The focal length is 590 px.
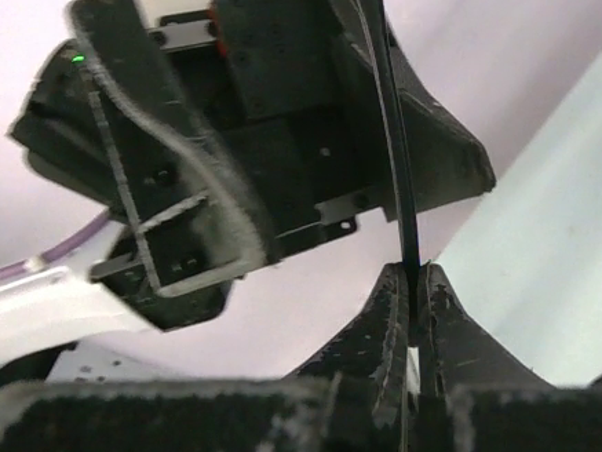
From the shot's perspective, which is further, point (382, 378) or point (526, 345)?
point (526, 345)

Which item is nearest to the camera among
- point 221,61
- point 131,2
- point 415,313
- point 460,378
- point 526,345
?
point 460,378

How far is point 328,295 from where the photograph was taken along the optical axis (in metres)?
0.855

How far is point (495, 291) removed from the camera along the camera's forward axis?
605mm

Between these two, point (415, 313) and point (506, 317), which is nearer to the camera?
point (415, 313)

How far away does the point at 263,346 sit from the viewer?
0.893 m

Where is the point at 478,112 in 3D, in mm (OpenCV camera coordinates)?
(229, -147, 734)

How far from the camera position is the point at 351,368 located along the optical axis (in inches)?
3.22

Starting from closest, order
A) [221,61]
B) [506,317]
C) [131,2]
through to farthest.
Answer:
[131,2], [221,61], [506,317]

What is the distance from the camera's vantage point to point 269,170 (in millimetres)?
220

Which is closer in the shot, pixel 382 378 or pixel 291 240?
pixel 382 378

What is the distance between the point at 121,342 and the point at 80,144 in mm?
641

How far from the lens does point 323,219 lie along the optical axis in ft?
0.736

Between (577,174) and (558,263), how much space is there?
10.4cm

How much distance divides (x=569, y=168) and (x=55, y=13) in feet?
1.860

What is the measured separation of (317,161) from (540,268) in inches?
16.02

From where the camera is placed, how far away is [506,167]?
771mm

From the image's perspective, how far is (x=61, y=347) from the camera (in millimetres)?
517

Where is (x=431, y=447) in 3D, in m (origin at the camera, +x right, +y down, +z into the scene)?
(0.010, 0.017, 0.045)

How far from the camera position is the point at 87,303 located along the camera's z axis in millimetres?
384

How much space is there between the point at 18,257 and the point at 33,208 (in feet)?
0.238

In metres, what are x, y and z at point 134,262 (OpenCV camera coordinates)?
(-0.088, 0.020, 0.348)

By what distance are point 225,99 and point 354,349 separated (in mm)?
158
